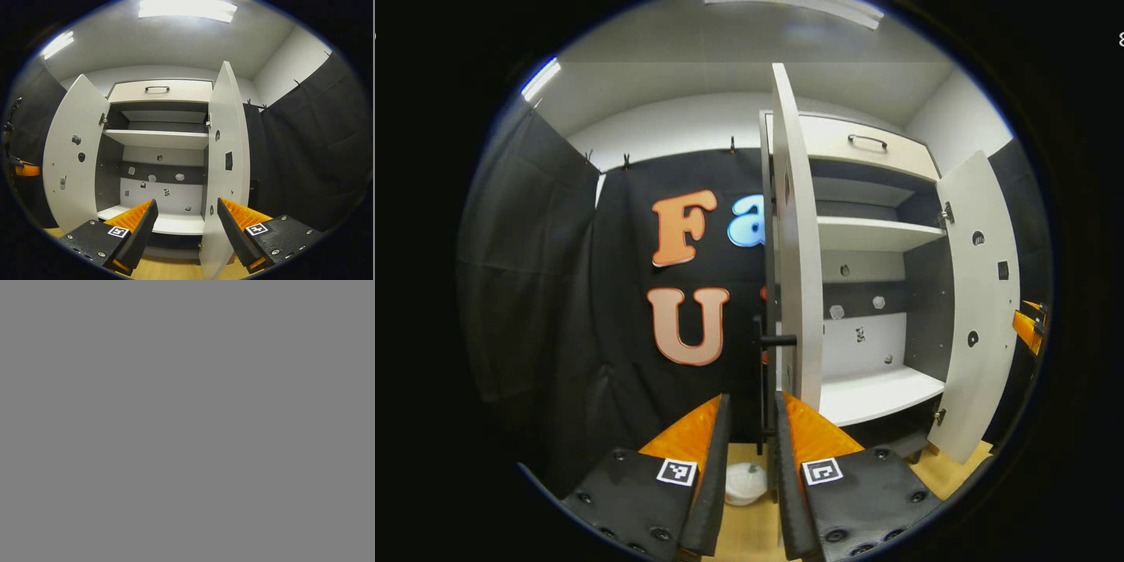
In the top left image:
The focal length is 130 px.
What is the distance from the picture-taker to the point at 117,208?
0.540 m

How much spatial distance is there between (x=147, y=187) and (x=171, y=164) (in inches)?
8.99

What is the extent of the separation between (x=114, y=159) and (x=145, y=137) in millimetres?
304

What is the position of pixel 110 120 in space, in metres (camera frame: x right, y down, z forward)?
(-0.404, -0.124, 0.573)

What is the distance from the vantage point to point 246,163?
0.184 meters

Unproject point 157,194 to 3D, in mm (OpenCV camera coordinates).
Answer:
(-184, 388, 699)

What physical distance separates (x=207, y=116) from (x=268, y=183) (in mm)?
892

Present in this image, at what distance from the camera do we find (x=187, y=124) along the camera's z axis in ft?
2.740

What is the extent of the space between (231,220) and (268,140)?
47.84 inches

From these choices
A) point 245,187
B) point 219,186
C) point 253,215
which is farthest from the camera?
point 219,186

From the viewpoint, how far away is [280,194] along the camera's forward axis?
704 mm

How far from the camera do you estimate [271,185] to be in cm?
84.2

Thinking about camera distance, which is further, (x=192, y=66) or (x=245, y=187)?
(x=192, y=66)

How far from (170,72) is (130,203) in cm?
235.4

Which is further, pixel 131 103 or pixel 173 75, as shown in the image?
pixel 173 75

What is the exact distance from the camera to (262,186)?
0.859 meters

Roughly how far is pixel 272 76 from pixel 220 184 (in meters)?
2.337

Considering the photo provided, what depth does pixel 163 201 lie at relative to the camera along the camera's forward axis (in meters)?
0.687

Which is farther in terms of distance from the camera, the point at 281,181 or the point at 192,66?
the point at 192,66

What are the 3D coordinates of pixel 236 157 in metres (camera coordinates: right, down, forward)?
(0.090, 0.037, 0.211)

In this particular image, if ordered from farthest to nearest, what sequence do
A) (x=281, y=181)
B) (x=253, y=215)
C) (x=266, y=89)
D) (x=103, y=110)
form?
(x=266, y=89) > (x=281, y=181) > (x=103, y=110) > (x=253, y=215)

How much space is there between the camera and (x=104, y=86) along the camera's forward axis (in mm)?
1734

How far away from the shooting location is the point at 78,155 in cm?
32.8
